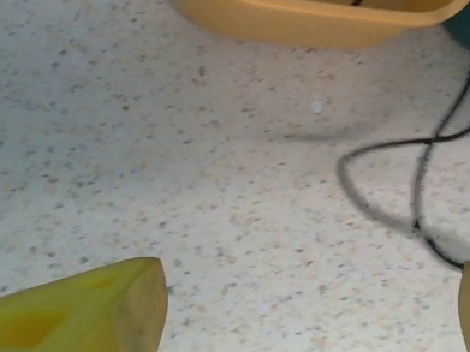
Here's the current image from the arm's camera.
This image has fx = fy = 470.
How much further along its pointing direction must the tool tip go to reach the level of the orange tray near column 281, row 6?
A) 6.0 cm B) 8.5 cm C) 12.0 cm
C
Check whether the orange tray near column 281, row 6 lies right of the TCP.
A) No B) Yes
A
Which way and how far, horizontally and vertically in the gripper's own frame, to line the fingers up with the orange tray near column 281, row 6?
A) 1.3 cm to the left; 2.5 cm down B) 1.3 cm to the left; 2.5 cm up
B
